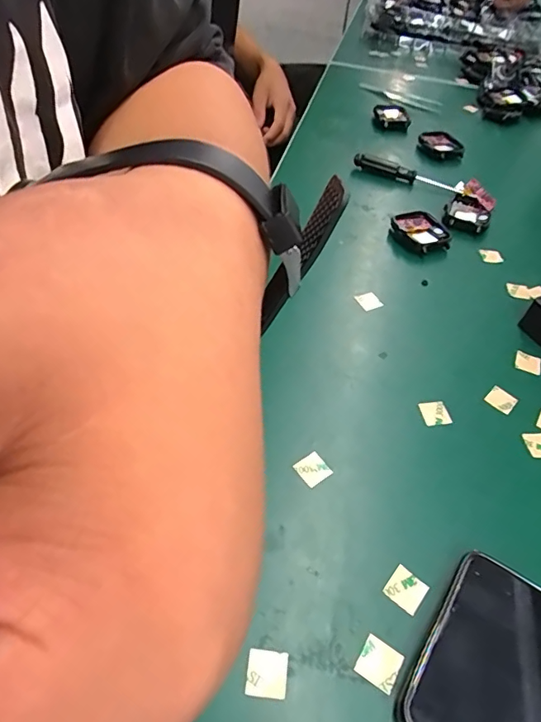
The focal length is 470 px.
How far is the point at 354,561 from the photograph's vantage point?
210 millimetres

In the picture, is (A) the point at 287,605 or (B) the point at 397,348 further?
(B) the point at 397,348

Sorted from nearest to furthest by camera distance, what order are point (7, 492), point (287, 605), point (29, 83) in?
point (7, 492) → point (29, 83) → point (287, 605)

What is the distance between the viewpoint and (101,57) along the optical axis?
197 millimetres

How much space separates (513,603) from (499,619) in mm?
11

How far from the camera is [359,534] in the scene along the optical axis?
0.22 m

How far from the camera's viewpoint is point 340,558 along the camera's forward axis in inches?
8.32

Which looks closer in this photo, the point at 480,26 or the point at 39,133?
the point at 39,133

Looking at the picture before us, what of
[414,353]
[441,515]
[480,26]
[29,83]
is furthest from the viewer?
[480,26]

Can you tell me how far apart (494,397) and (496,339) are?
58 mm

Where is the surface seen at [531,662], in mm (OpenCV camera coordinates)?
(100, 116, 176)

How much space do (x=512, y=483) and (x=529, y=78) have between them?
0.60 m

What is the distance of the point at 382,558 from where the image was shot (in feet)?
0.69

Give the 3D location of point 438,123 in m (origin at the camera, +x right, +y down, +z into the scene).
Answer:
(0.195, -0.275, 0.541)

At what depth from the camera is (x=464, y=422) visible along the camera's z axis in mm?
264

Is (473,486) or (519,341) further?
(519,341)

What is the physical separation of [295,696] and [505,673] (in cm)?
8.0

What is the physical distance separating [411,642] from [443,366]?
16.2 cm

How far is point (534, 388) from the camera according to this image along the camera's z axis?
11.08 inches

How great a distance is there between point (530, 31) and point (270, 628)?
0.89 meters

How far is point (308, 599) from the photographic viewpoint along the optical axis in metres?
0.20

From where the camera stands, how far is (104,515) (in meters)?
0.05

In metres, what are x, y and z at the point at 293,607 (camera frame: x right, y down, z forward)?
(0.010, 0.104, 0.196)
